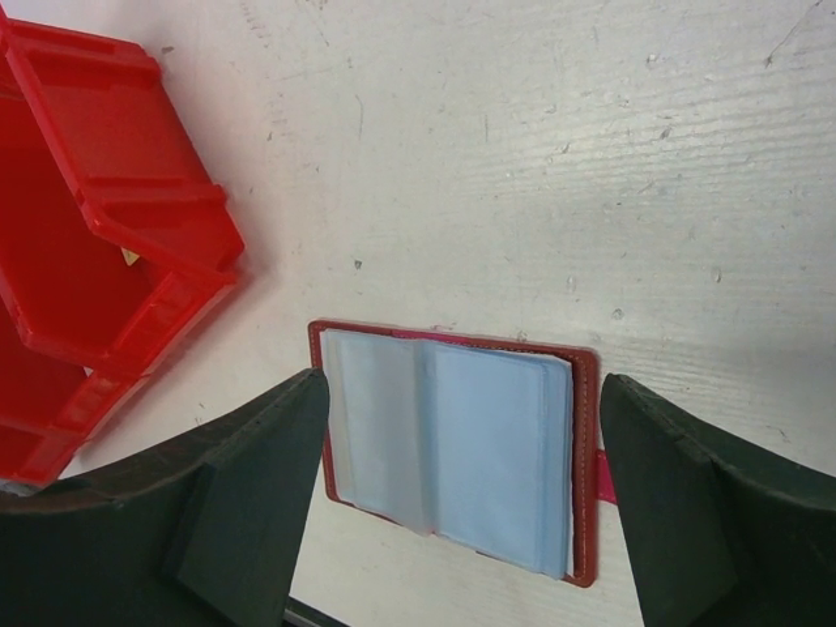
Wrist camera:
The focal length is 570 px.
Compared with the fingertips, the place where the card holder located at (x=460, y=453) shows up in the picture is lower.
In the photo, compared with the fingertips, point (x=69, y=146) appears higher.
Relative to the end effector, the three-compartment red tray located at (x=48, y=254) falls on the left.
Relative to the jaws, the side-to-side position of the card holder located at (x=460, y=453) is 3 mm left.
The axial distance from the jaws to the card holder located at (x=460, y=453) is 34 mm.
